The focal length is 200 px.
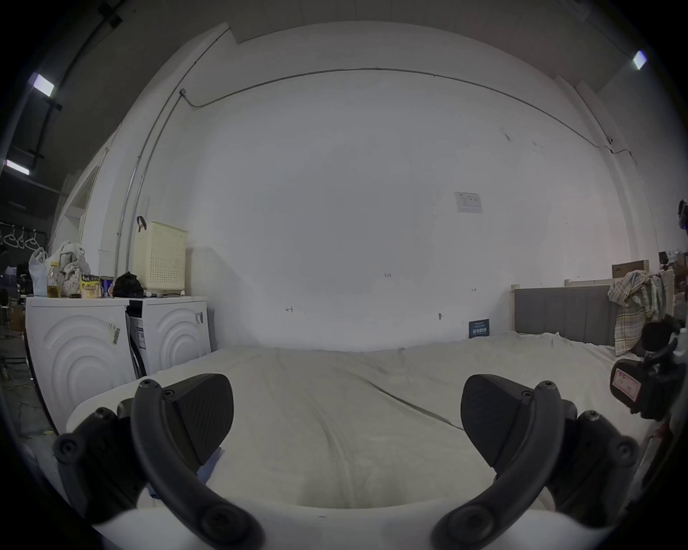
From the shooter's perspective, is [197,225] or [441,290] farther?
[197,225]

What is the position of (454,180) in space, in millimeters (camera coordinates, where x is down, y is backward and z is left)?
(-722, -1297, -836)

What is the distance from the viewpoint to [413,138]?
1.344 metres

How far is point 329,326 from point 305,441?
89.3 centimetres

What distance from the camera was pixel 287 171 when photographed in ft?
4.520

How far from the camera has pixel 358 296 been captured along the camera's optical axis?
1274 millimetres

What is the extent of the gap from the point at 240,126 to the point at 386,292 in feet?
6.567

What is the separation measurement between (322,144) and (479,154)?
1.339 meters

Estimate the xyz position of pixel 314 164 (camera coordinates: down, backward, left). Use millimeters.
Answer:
(-829, -1368, 227)

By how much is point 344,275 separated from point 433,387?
0.852 metres

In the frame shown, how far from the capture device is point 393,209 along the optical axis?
130.7cm

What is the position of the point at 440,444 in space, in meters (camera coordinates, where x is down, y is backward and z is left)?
(0.386, -0.327, -0.220)

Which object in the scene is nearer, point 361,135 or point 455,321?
point 455,321

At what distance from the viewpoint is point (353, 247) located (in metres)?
1.302

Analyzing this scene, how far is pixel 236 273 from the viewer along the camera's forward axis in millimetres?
1343

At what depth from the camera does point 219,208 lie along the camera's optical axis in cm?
139.7

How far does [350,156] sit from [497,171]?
1271 millimetres

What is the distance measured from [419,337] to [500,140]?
1991mm

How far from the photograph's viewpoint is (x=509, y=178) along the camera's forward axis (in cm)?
127.0

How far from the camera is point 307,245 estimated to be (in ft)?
4.337

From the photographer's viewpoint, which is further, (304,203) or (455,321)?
(304,203)
